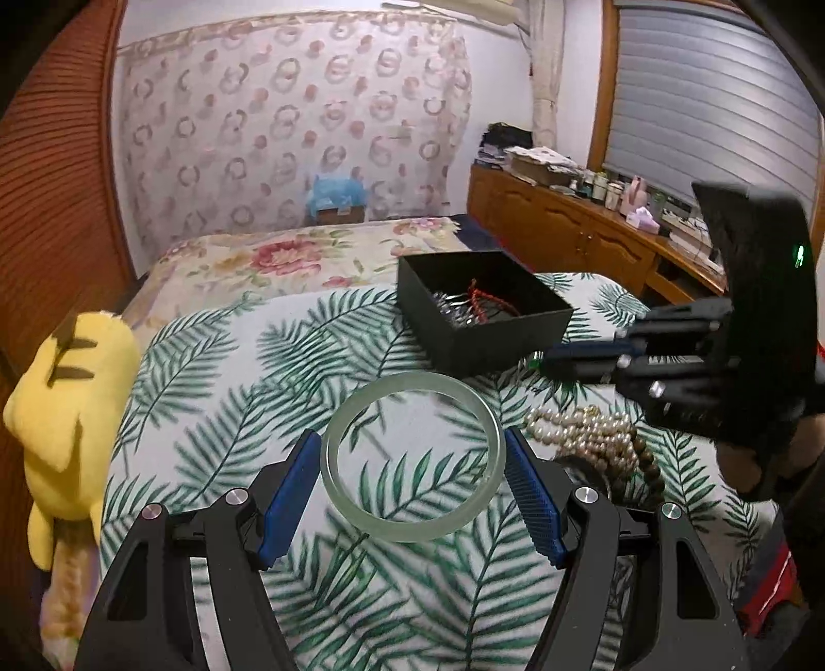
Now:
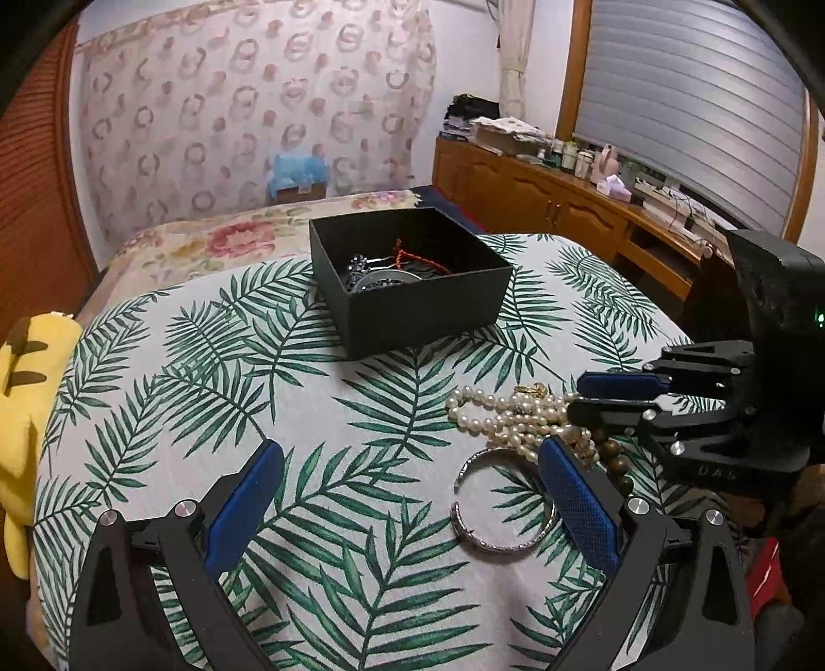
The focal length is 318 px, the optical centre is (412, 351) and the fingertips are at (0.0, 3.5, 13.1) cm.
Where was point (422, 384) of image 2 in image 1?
[504, 404]
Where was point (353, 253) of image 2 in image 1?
[435, 289]
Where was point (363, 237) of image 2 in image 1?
[445, 276]
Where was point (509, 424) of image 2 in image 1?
[573, 435]
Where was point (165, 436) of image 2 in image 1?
[274, 443]
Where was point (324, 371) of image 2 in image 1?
[422, 390]
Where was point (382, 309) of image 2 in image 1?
[476, 342]
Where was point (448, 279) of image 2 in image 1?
[527, 319]
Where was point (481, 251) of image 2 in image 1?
[548, 294]
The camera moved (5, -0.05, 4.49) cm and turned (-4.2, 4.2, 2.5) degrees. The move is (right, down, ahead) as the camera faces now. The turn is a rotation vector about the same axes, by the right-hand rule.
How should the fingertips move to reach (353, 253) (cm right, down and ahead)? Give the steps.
Match in image 1: (435, 289)
Lens distortion: small
Corrected for the turn = (435, 289) rotated by (4.2, -4.2, -2.5) degrees = (409, 264)
Parallax in x = 409 − 353 = 56 px
Pixels from centre = 409 − 412 = -3 px
Depth = (focal length × move right − pixels from centre × move ahead) ÷ parallax = (318 × 5 − (-3) × 4.49) ÷ 56 = (1590 − (-13.47)) ÷ 56 = 1603.47 ÷ 56 = 28.6 cm
Right of the camera ≈ -5.5 cm
Down from the camera ≈ -9.2 cm
Offset = (right, down, depth) − fingertips = (-5.5, -9.2, 28.6) − (0.0, 3.5, 13.1) = (-5.5, -12.7, 15.5) cm
If I closed now, would that point be between the fingertips? no
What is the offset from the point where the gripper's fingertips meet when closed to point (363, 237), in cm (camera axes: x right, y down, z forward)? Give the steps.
Match in image 1: (445, 276)
Lens distortion: small
Corrected for the turn = (445, 276) rotated by (4.2, -4.2, -2.5) degrees = (418, 250)
Parallax in x = 418 − 363 = 55 px
Pixels from centre = 418 − 412 = 6 px
Depth = (focal length × move right − pixels from centre × move ahead) ÷ parallax = (318 × 5 − 6 × 4.49) ÷ 55 = (1590 − 26.94) ÷ 55 = 1563.06 ÷ 55 = 28.4 cm
Right of the camera ≈ -4.6 cm
Down from the camera ≈ -10.7 cm
Offset = (right, down, depth) − fingertips = (-4.6, -10.7, 28.4) − (0.0, 3.5, 13.1) = (-4.6, -14.2, 15.3) cm
If I closed now, would that point be between the fingertips? no
